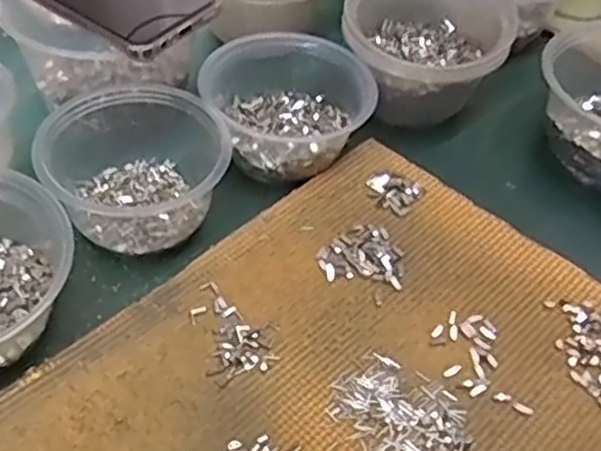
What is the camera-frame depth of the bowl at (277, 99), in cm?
49.4
